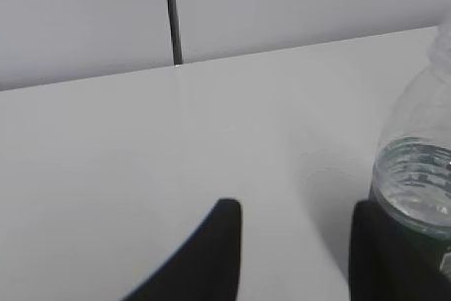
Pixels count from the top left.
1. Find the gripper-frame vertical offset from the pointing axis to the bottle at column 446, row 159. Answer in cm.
down: 3.2 centimeters
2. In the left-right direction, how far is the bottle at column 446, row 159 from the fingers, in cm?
right: 6.5 centimeters
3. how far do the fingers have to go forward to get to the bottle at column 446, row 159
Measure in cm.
9.0 centimeters
